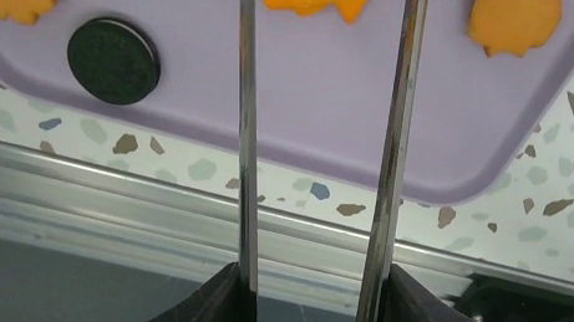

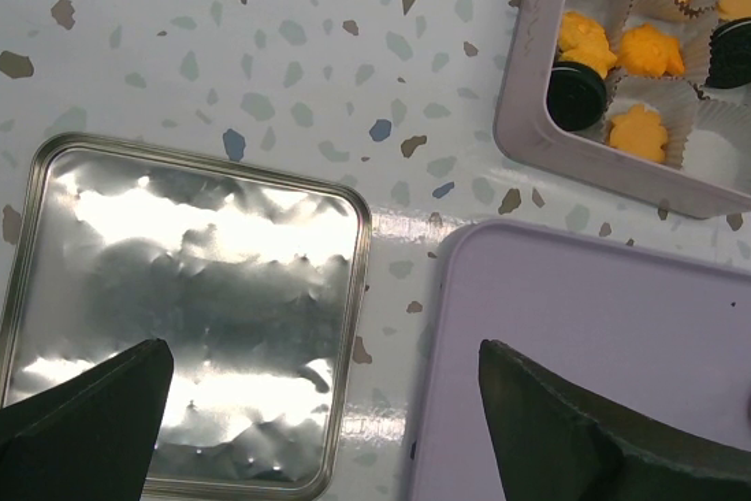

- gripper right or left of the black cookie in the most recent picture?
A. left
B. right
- A.
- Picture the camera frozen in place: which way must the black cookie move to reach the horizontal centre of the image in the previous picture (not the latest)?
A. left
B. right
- B.
